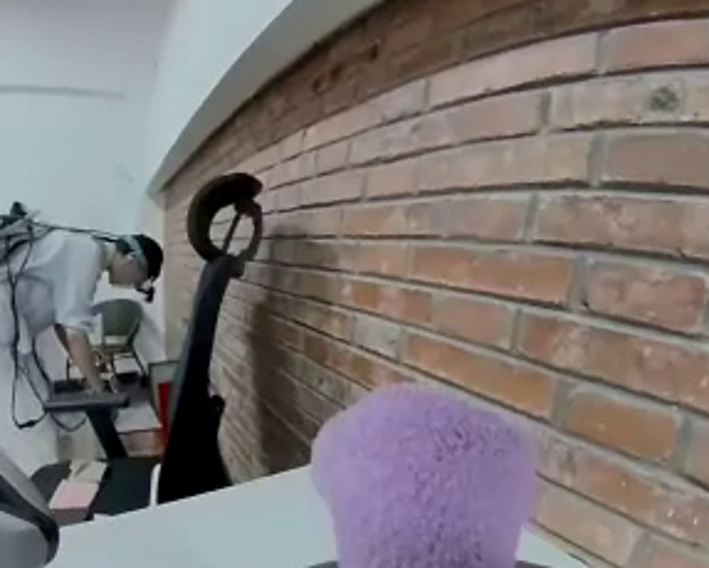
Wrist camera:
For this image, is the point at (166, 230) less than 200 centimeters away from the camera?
No
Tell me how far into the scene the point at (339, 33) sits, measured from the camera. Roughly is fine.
Approximately 72 centimeters
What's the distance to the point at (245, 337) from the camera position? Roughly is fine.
Approximately 109 centimeters
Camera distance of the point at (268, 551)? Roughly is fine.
Approximately 30 centimeters
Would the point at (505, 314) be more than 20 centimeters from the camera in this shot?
Yes
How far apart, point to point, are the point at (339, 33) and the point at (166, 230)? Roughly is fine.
Approximately 223 centimeters
